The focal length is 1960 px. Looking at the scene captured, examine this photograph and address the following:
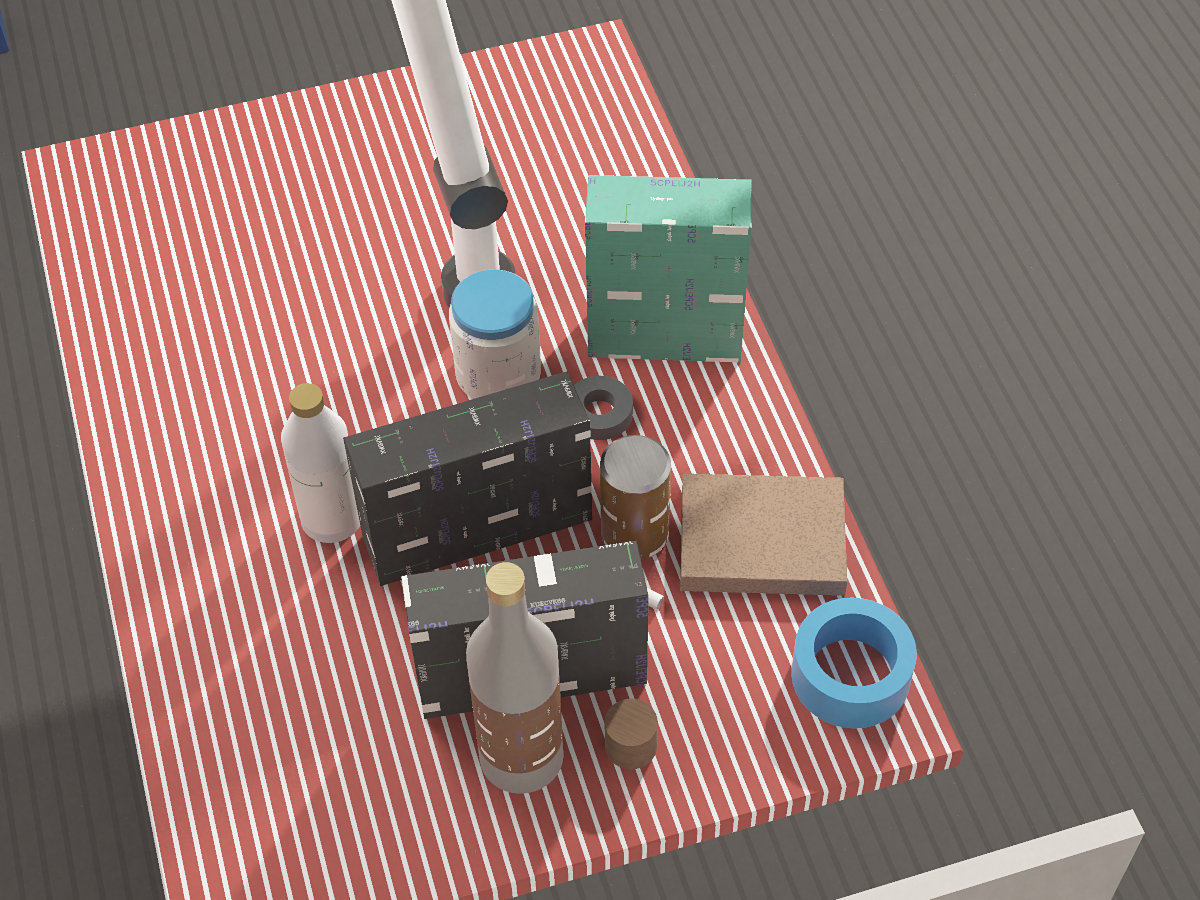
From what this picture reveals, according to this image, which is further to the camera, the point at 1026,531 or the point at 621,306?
the point at 1026,531

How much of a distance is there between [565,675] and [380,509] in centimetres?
22.5

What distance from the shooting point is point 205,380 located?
2.029m

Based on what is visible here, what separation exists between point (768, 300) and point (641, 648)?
1.377 meters

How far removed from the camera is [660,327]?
1995 mm

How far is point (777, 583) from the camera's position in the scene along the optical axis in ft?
6.090

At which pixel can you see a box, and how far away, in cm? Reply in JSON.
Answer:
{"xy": [763, 534], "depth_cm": 188.1}

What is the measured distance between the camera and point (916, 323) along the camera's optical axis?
3026 millimetres

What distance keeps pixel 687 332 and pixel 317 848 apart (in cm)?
64.1

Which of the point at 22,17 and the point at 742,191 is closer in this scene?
the point at 742,191

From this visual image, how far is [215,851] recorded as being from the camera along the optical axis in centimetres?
172.3

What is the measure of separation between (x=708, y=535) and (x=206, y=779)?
51.9cm

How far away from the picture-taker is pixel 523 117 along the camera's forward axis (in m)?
2.248

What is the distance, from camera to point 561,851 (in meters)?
1.720

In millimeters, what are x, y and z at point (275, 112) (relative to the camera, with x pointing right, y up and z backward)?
(-373, 388, -2256)

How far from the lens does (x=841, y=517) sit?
189.2 centimetres

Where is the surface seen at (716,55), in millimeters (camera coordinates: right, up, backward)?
(201, 679, -3378)

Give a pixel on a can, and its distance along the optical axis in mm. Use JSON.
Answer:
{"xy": [635, 493], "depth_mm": 1799}

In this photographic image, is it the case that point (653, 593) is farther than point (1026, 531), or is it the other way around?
point (1026, 531)
